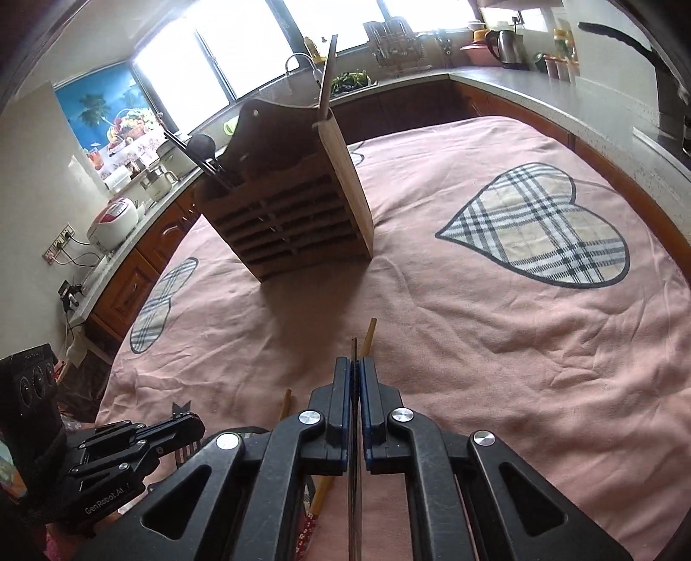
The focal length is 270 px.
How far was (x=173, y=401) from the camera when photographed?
0.223 meters

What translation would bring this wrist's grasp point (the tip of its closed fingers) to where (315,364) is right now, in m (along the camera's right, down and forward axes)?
(-0.029, 0.017, 0.072)

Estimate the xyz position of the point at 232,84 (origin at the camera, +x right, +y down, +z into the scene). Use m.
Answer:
(-0.942, -1.683, 1.458)

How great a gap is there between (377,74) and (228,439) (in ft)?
5.812

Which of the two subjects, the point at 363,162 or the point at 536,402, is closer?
the point at 536,402

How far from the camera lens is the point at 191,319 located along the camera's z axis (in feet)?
1.003

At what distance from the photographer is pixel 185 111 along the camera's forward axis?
158.4cm

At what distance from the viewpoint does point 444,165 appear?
0.330 metres

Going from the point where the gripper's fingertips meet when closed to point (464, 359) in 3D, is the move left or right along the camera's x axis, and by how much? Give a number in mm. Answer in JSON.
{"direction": "right", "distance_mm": 73}

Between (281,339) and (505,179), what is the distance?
1.021 ft

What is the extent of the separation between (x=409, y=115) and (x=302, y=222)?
1.167 m

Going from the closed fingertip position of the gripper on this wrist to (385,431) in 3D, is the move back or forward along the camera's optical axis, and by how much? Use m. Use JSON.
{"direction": "back", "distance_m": 0.055}

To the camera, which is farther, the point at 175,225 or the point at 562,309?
the point at 175,225

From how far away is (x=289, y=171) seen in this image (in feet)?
0.640

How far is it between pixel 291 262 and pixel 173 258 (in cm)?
39.9

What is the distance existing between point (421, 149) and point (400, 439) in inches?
17.70

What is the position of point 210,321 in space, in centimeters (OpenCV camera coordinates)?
(-17.0, 3.1, 28.8)

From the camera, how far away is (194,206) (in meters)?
1.223

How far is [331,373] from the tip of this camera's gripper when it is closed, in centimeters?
6.6

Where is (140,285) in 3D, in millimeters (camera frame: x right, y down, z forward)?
(-919, -45, 892)

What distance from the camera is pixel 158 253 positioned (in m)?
0.995

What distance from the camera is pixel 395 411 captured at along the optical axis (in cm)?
7.9

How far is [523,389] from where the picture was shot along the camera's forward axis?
0.129 metres

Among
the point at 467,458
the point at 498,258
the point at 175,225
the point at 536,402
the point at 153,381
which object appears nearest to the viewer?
the point at 467,458

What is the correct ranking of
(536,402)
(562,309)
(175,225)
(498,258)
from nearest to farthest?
(536,402) → (562,309) → (498,258) → (175,225)

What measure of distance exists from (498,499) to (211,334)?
0.989 feet

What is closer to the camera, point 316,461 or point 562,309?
point 316,461
